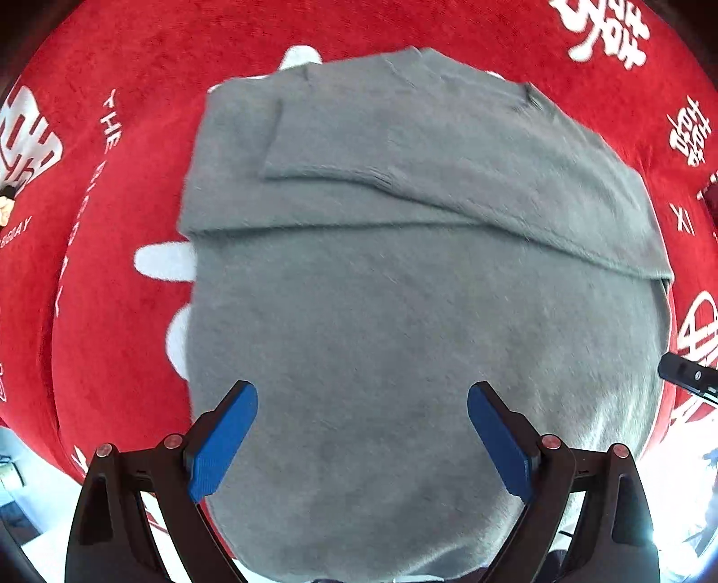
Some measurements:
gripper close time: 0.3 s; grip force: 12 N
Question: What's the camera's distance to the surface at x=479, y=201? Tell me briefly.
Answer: Somewhere near 16.0 centimetres.

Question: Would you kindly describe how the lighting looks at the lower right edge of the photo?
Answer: The lower right edge is very bright and looks overexposed.

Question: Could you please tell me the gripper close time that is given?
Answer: The gripper close time is given as 0.3 s.

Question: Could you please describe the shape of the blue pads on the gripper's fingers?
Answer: The blue pads look like slanted, roughly rectangular strips.

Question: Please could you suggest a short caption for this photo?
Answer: Gripper above a partly folded grey garment

